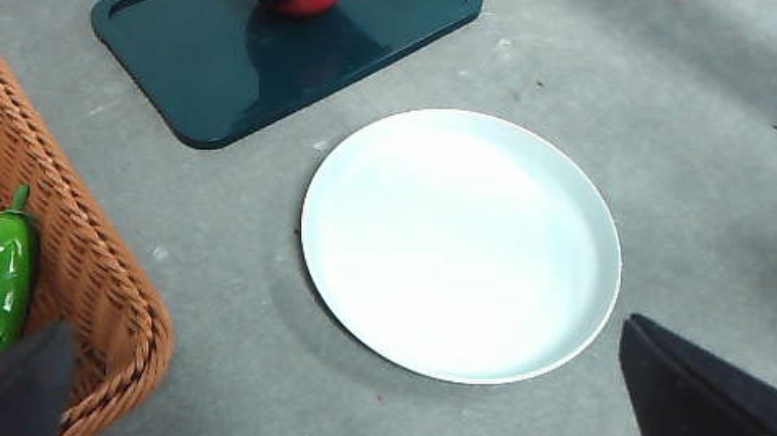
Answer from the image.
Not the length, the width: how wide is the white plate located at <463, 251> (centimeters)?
18.6 cm
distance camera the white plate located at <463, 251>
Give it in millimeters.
443 mm
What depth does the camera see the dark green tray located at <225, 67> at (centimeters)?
52.0 cm
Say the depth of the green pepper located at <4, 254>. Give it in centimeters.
37.5 cm
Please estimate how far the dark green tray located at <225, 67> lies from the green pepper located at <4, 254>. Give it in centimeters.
20.4 cm
